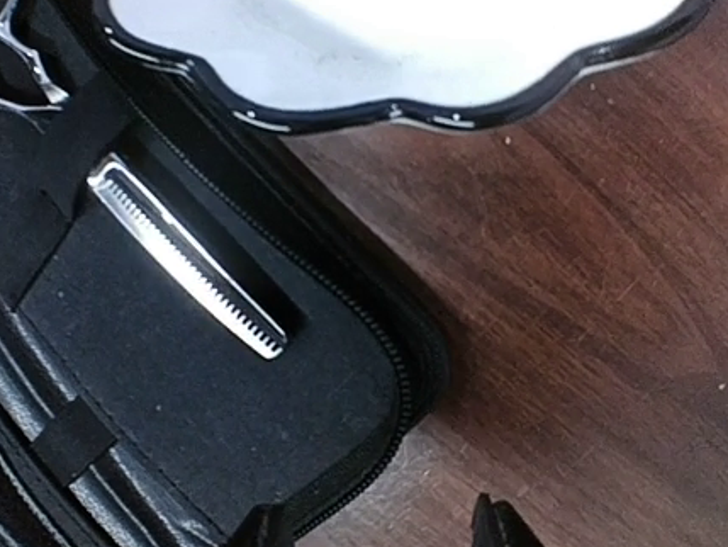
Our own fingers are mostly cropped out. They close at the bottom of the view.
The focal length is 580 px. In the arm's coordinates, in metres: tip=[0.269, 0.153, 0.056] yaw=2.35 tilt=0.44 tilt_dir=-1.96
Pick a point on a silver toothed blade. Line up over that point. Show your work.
Silver toothed blade: at (185, 257)
Going straight down, the gripper lands at: (413, 441)
Offset right in the picture ≈ -0.052 m
Offset up in the picture ≈ 0.047 m
Picture right, in the arm's axes = (cos(yaw), sin(yaw)) = (cos(2.35), sin(2.35)) = (-0.703, 0.711)
Picture up, in the arm's axes = (-sin(yaw), cos(yaw)) = (-0.711, -0.703)
Move = offset right · picture right + offset up · picture up = -0.052 · (-0.703, 0.711) + 0.047 · (-0.711, -0.703) = (0.003, -0.070) m
Goal = tip + move = (0.269, 0.153) + (0.003, -0.070) = (0.272, 0.083) m
Length of the move = √(0.003² + (-0.070)²) = 0.070 m
Lined up before the move (within 0.02 m)? 0.070 ≥ 0.02, so no
